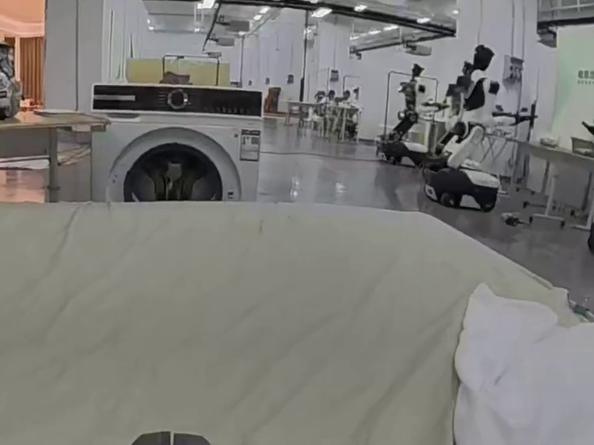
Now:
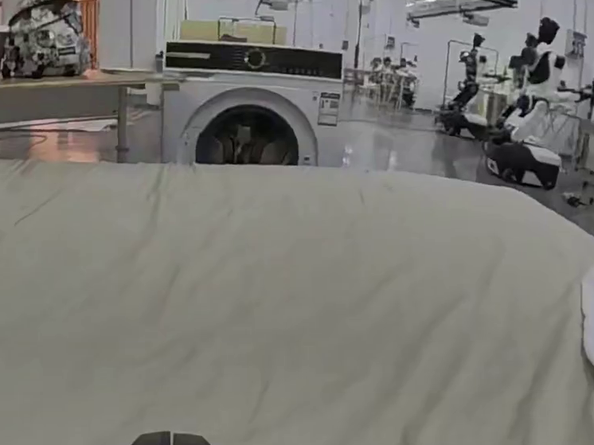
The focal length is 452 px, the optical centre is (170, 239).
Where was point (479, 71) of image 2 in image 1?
[419, 100]
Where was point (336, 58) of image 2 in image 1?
[261, 95]
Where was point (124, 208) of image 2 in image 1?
[35, 245]
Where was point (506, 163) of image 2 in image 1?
[443, 188]
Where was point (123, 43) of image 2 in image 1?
[68, 81]
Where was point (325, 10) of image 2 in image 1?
[271, 45]
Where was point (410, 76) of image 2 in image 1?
[352, 108]
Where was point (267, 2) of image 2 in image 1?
[213, 38]
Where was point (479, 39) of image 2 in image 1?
[418, 69]
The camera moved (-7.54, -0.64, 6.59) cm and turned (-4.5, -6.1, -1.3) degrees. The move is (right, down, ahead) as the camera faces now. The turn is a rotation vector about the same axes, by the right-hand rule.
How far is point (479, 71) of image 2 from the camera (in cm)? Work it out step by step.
Match in image 1: (419, 100)
Lens distortion: too large to triangulate
Estimated depth ~ 523.6 cm
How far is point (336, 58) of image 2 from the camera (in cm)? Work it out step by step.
Match in image 1: (261, 95)
Lens distortion: too large to triangulate
Estimated depth ~ 131.8 cm
